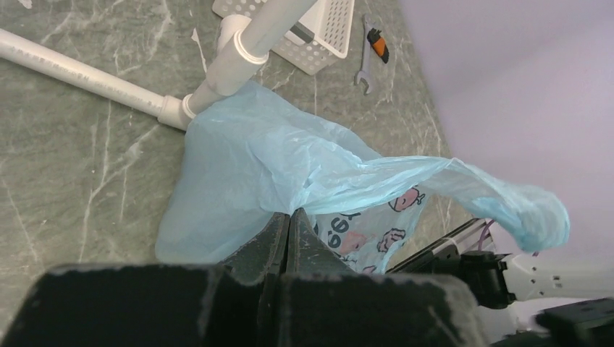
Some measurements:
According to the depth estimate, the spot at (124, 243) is 32.0 cm from the camera.
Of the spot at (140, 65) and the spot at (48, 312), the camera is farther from the spot at (140, 65).
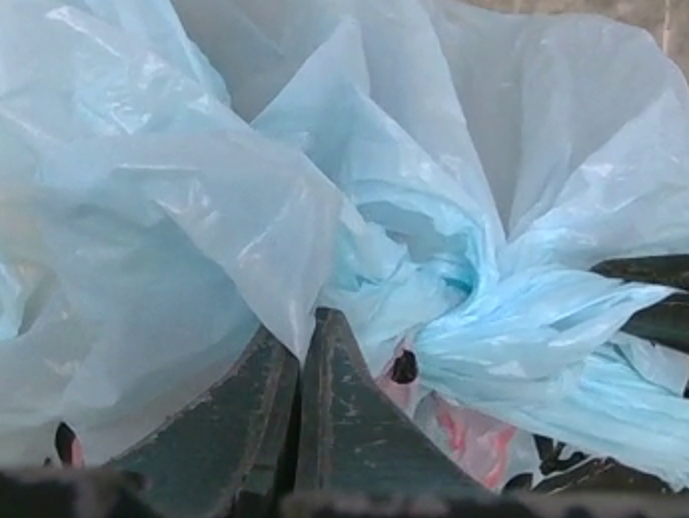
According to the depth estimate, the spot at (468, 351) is 16.4 cm from the camera.
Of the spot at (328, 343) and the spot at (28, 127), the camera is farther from the spot at (28, 127).
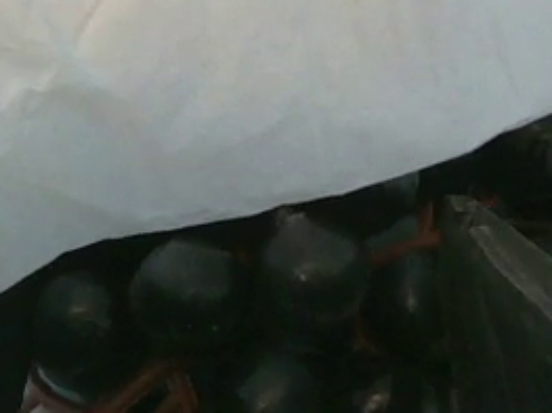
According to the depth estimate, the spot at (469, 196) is 15.8 cm from the camera.
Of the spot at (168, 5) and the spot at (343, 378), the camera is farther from the spot at (343, 378).
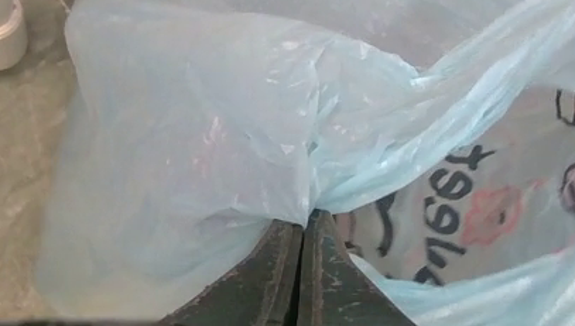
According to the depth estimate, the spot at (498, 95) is 17.5 cm from the camera.
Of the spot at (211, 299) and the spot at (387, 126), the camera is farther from the spot at (387, 126).
